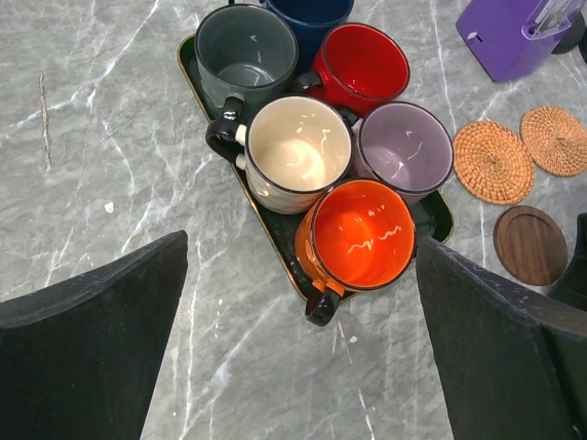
Given the black tray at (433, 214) and the smooth brown disc at (529, 240), the closer one to the gripper is the black tray.
The scene depth at the coaster at (495, 168) is 47 cm.
Relative to the gripper, the coaster at (495, 168) is on the right.
